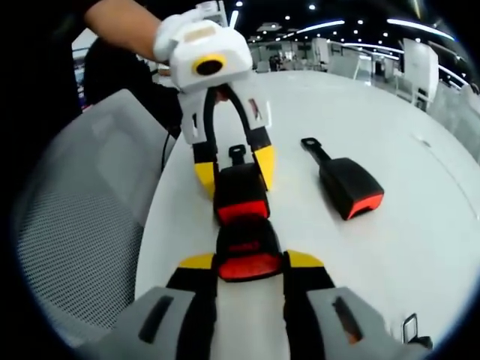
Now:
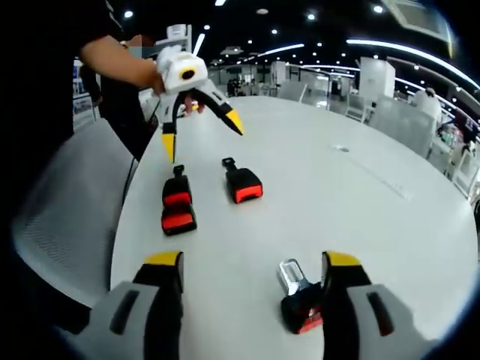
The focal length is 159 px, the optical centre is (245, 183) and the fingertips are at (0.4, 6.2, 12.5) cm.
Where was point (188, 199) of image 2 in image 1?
[263, 212]
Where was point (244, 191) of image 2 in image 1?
[362, 203]
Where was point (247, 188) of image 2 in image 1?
[366, 199]
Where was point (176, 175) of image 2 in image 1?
[235, 163]
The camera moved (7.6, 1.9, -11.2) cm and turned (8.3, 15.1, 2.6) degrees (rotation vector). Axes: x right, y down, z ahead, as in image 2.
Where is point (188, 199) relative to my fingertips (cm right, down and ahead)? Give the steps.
In image 1: (263, 212)
Lens distortion: small
With the camera's turn undone = (263, 212) rotated by (-8.3, -15.1, -2.6) degrees = (223, 237)
Parallax in y = 237 - 199 = 38 px
Pixels from centre = 237 - 183 = 54 px
Depth = (focal length × move down - pixels from centre × move ahead) / parallax = (159 × 1.9 - 54 × (-11.2)) / 38 = (302.1 - (-604.8)) / 38 = 906.9 / 38 = 23.9 cm
Right of the camera ≈ -9.0 cm
Down from the camera ≈ 2.5 cm
Offset = (right, down, depth) - fingertips = (-9.0, 2.5, 23.9) - (0.4, 6.2, 12.5) = (-9.4, -3.7, 11.4) cm
Between the fingers? no
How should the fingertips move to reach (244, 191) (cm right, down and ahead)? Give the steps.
In image 1: (362, 203)
Lens distortion: too large to triangulate
Depth ≈ 24.7 cm
Right of the camera = (x - centre x) × depth / focal length = (244 - 245) × 24.7 / 159 = -0.2 cm
Down from the camera = (y - centre y) × depth / focal length = (191 - 183) × 24.7 / 159 = 1.2 cm
Offset = (right, down, depth) - fingertips = (-0.2, 1.2, 24.7) - (0.4, 6.2, 12.5) = (-0.6, -5.0, 12.2) cm
Between the fingers? no
